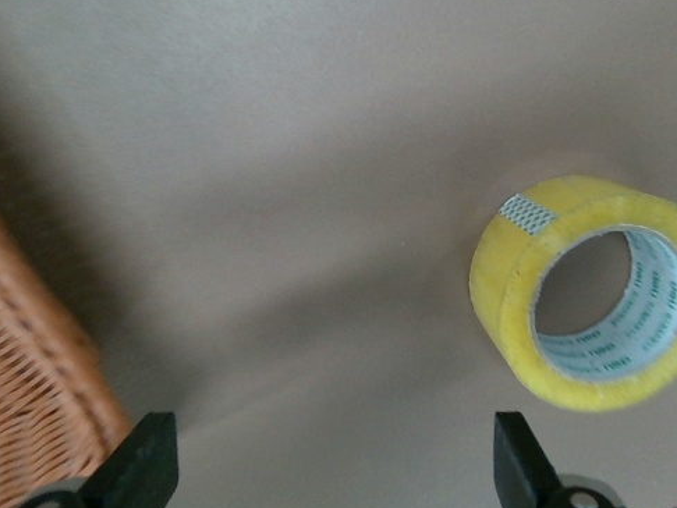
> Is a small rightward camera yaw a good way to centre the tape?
Yes
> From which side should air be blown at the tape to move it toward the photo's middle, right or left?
Right
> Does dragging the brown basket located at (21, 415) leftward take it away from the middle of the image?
Yes
